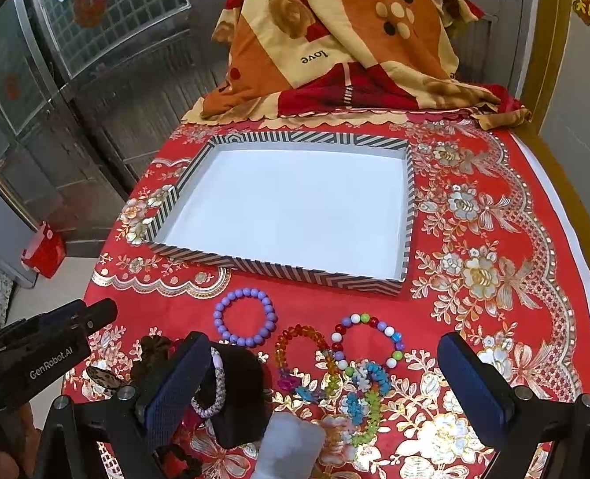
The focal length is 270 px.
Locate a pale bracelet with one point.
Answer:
(220, 389)

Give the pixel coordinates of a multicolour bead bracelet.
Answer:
(367, 341)

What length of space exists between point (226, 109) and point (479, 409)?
2.102 ft

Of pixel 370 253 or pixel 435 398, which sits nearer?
pixel 435 398

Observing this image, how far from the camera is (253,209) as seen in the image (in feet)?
1.197

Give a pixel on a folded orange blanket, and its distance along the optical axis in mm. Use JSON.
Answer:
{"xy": [339, 33], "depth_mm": 445}

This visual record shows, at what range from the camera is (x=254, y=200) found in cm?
37.4

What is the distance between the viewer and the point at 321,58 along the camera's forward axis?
1.613 ft

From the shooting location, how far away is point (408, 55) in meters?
0.453

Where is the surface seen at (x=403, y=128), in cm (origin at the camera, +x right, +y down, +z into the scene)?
(18.7, -20.2, 42.8)

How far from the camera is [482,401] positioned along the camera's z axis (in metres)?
0.058

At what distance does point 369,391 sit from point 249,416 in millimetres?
107

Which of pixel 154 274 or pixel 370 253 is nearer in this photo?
pixel 370 253

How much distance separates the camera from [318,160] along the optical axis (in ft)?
1.308

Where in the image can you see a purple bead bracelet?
(245,317)

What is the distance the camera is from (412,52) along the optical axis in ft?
1.446

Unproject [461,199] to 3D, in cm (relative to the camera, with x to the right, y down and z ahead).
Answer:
(22.3, -5.9, 31.5)

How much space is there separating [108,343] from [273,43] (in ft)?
2.087

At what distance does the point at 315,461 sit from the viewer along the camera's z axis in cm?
16.7

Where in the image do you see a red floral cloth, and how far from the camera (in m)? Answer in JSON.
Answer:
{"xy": [494, 254], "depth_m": 0.260}

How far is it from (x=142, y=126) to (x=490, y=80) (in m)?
1.239

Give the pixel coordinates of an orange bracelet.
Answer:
[302, 341]

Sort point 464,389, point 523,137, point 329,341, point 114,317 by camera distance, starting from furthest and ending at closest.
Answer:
point 523,137
point 329,341
point 114,317
point 464,389
